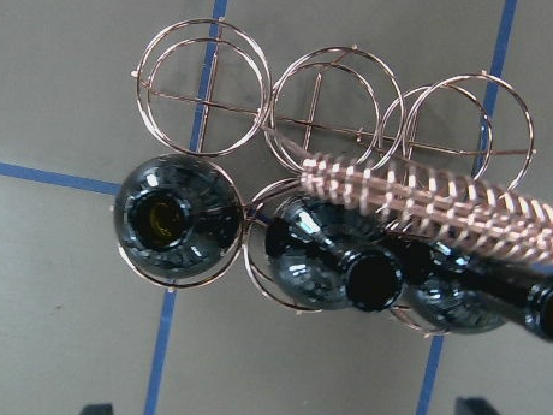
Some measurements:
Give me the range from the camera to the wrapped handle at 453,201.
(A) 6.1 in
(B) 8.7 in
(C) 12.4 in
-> A
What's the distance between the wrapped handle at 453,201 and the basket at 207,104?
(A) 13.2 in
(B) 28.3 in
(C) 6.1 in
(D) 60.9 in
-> A
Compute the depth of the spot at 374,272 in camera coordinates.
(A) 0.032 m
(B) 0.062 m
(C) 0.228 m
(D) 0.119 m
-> C
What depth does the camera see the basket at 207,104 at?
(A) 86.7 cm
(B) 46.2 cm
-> B
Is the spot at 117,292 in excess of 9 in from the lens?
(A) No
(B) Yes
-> B
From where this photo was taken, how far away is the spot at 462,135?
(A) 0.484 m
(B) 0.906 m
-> A
